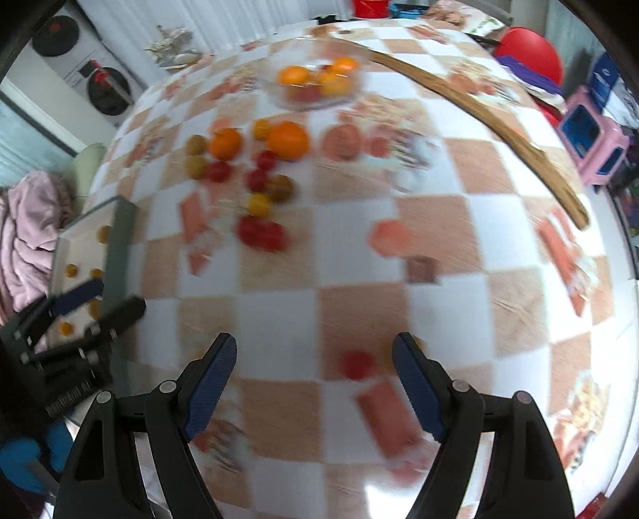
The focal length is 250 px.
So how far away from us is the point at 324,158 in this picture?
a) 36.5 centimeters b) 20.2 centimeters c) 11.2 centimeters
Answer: b)
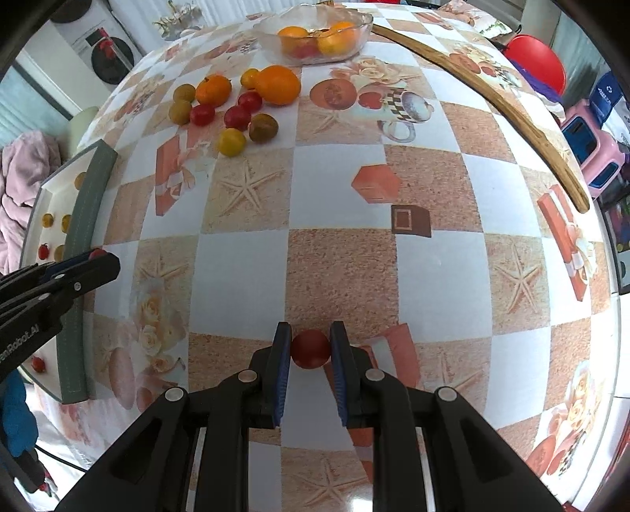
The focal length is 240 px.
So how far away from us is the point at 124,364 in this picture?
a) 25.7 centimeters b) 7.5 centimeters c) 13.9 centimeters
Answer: c)
